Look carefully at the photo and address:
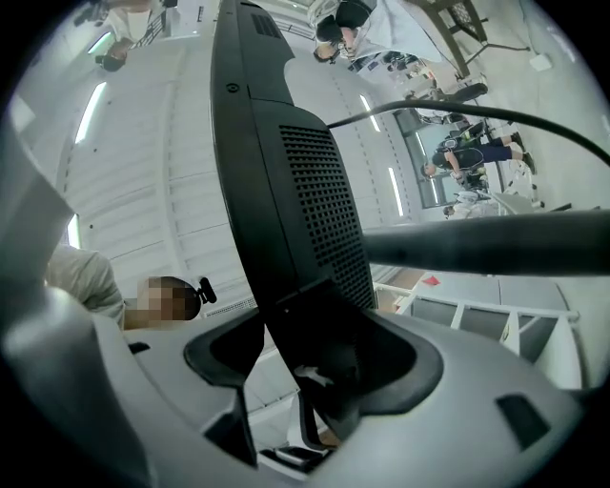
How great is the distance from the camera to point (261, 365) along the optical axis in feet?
2.836

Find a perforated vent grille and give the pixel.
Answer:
[328, 200]

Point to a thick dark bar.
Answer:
[495,242]
